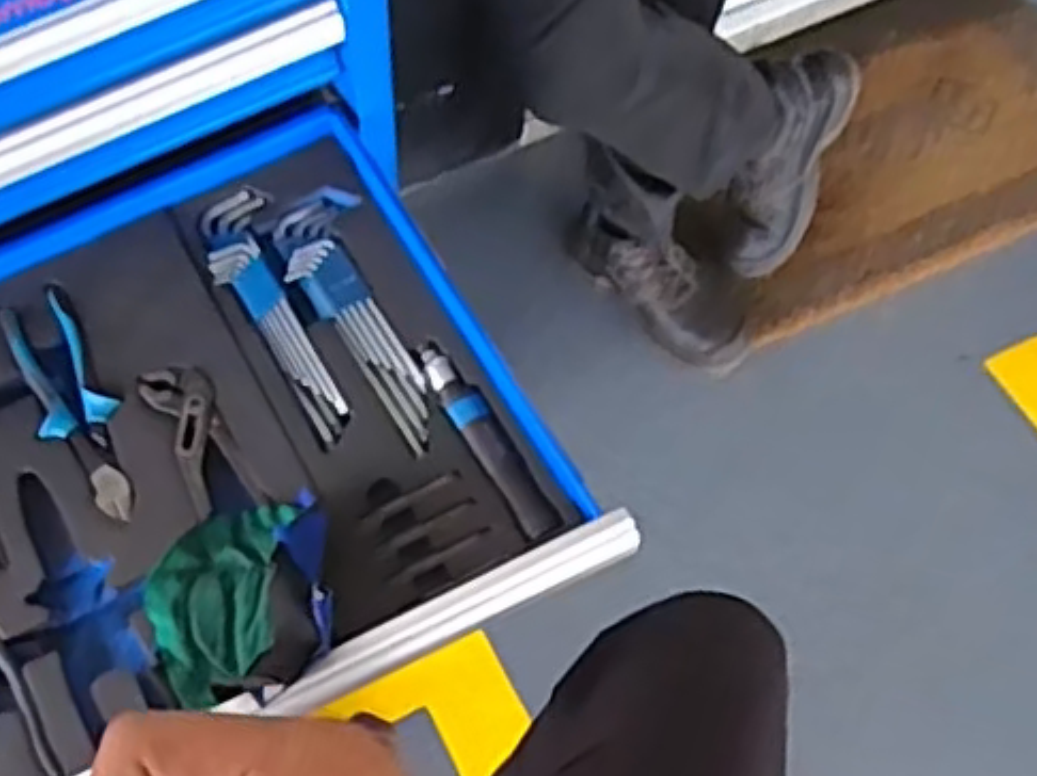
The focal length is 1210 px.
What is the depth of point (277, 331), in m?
0.849
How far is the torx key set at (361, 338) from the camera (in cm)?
85.4
